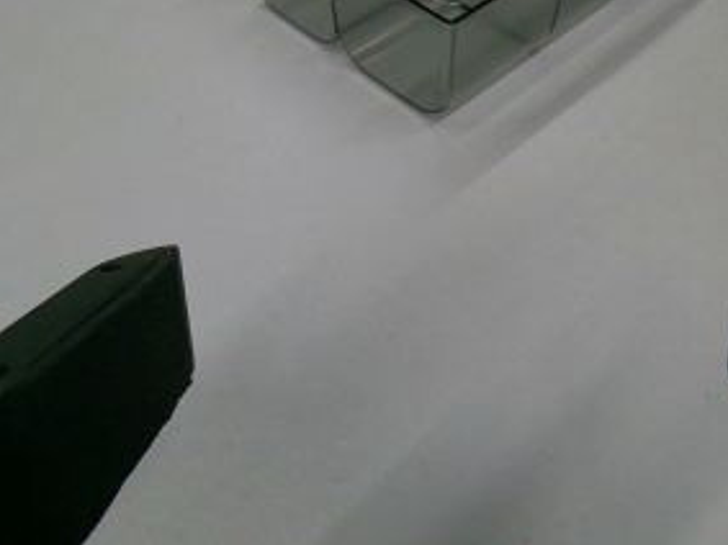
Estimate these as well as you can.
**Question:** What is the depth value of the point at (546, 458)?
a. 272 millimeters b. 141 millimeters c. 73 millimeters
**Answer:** b.

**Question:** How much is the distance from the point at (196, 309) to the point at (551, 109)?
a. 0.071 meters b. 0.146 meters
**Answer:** b.

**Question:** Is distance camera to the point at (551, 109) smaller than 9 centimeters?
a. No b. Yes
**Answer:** a.

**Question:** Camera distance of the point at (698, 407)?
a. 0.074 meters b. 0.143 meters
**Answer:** b.

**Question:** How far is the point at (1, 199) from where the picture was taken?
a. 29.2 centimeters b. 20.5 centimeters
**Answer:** b.

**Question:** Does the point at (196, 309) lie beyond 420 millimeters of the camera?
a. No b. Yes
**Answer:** a.

